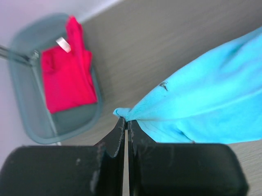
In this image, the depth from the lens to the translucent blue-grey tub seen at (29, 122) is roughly 46.6 cm.
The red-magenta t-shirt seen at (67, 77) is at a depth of 49.6 cm.
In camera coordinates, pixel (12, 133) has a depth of 43.3 cm.
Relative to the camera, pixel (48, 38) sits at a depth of 53.7 cm.
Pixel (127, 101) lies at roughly 48.6 cm from the camera.
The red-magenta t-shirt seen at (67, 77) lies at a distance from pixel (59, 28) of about 16.3 cm.
